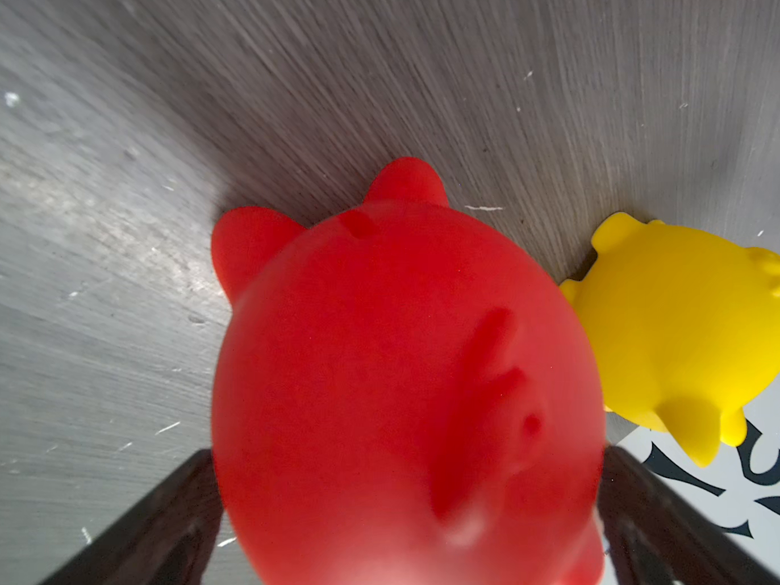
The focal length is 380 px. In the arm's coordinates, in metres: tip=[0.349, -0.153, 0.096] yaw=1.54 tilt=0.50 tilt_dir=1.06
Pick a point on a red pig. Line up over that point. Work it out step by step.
Red pig: pixel (408, 403)
Where the gripper would land: (310, 262)
Error right in the picture ≈ 0.000 m
Error up in the picture ≈ 0.034 m (as if seen from straight overhead; perspective puts the point's pixel below the landing spot)
Picture right, in the arm's axes = (cos(yaw), sin(yaw)) = (cos(1.54), sin(1.54)) = (0.031, 1.000)
Picture up, in the arm's axes = (-sin(yaw), cos(yaw)) = (-1.000, 0.031)
Move = error right * picture right + error up * picture up = 0.000 * (0.031, 1.000) + 0.034 * (-1.000, 0.031) = (-0.034, 0.001) m
Goal = tip + move = (0.349, -0.153) + (-0.034, 0.001) = (0.315, -0.152) m
Distance to move = sqrt((-0.034)^2 + 0.001^2) = 0.034 m
Lined up before moving (within 0.02 m)? 0.034 >= 0.02, so no
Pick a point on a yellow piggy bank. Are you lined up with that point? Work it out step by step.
Yellow piggy bank: pixel (681, 301)
Where the gripper would land: (310, 262)
Error right in the picture ≈ 0.164 m
Error up in the picture ≈ -0.039 m
Picture right, in the arm's axes = (cos(yaw), sin(yaw)) = (cos(1.54), sin(1.54)) = (0.031, 1.000)
Picture up, in the arm's axes = (-sin(yaw), cos(yaw)) = (-1.000, 0.031)
Move = error right * picture right + error up * picture up = 0.164 * (0.031, 1.000) + (-0.039) * (-1.000, 0.031) = (0.044, 0.163) m
Goal = tip + move = (0.349, -0.153) + (0.044, 0.163) = (0.393, 0.010) m
Distance to move = sqrt(0.044^2 + 0.163^2) = 0.169 m
Lined up (within 0.02 m)? 0.169 >= 0.02, so no
